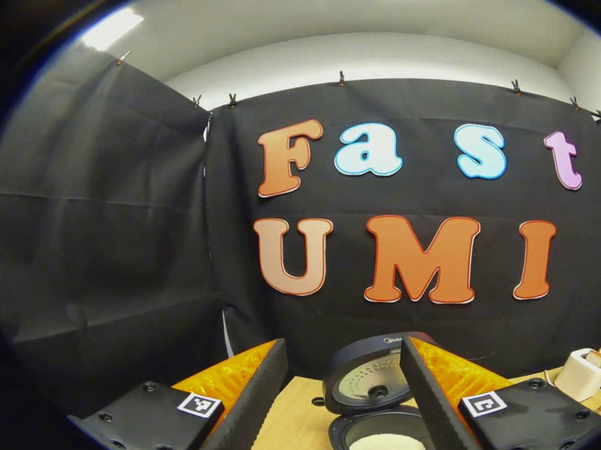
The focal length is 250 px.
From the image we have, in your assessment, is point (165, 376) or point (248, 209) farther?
point (248, 209)

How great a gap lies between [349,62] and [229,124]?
64.4cm

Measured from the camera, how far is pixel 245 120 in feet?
3.316

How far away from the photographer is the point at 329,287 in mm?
802

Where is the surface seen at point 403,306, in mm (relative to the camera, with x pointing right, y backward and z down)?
(324, -689, 301)

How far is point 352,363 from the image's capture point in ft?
1.051

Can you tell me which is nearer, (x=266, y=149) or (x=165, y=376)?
(x=165, y=376)

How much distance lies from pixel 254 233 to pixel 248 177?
255 millimetres

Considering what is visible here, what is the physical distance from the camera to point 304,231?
2.768 ft

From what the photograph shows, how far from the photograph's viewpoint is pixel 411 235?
27.25 inches

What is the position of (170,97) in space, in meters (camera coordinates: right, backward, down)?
(-0.584, -0.803, -0.620)

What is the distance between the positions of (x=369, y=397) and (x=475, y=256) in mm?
569

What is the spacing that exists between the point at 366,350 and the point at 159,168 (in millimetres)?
927

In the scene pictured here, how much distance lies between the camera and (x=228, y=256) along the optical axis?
986 millimetres

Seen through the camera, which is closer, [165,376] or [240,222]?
[165,376]

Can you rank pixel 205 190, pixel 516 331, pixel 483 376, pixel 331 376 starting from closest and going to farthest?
pixel 483 376
pixel 331 376
pixel 516 331
pixel 205 190

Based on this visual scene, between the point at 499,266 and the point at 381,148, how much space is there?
60.9 centimetres

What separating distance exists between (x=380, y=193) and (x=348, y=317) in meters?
0.494

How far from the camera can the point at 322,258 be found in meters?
0.814

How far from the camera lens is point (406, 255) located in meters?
0.693

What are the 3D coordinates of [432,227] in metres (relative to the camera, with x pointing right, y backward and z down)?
(0.406, -0.671, 0.004)

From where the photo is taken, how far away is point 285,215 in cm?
88.5

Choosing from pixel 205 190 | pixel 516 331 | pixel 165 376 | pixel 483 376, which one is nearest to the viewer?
pixel 483 376
